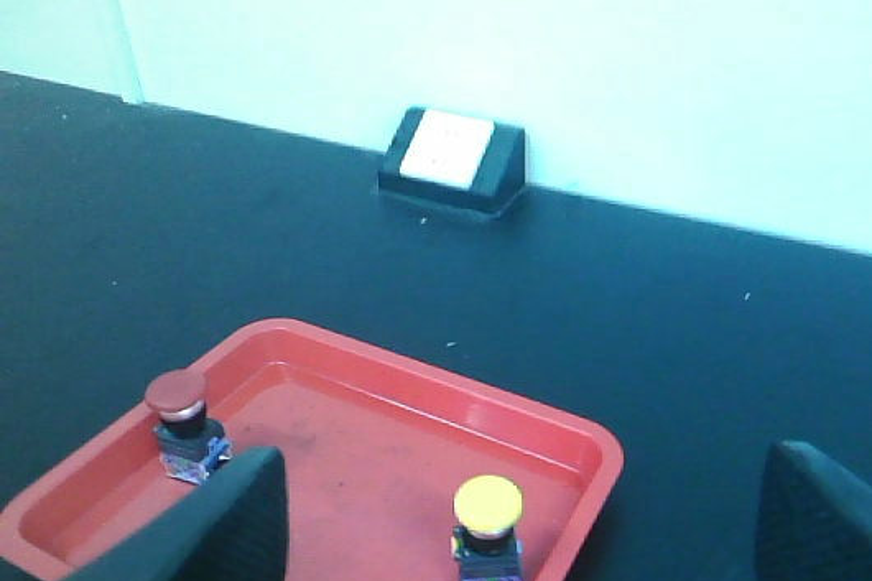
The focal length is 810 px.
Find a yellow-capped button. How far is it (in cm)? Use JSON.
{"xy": [487, 501], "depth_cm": 45.6}
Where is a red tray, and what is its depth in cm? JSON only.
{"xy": [382, 433], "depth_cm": 60.6}
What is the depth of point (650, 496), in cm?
56.3
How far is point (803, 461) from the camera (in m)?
0.11
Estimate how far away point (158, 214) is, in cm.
88.0
